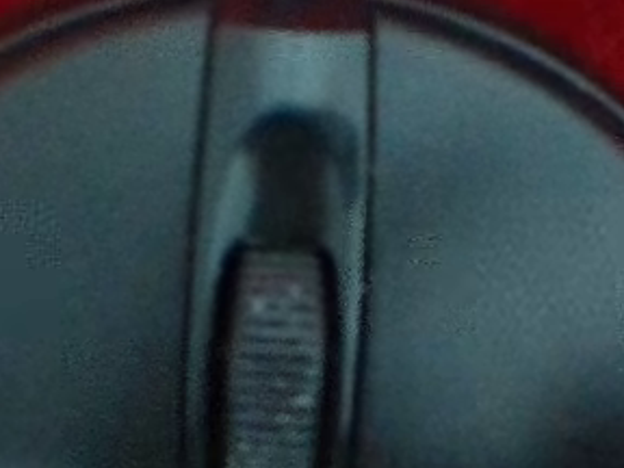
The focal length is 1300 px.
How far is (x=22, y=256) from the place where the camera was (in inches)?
3.46

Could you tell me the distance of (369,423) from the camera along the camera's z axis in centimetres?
8.9

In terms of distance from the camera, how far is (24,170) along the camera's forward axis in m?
0.09

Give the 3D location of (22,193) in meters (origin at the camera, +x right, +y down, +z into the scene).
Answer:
(-0.020, -0.003, 0.087)

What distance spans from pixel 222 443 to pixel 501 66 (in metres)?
0.03

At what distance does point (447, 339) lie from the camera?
0.292 ft

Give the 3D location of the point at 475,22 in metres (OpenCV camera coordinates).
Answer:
(0.011, -0.015, 0.091)

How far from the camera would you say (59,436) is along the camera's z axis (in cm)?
8.9

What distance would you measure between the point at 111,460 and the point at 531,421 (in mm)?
29

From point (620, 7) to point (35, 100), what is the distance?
0.04 metres

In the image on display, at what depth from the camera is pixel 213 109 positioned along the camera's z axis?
0.281 ft

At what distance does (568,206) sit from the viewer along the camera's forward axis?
0.09 meters

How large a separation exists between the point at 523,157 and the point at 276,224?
17 mm

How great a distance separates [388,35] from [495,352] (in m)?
0.02

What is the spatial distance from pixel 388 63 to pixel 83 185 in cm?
2.2

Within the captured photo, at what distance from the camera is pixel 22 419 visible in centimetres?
8.9

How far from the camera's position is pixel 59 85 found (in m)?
0.09

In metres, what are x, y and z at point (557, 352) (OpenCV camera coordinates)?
(0.017, 0.008, 0.091)
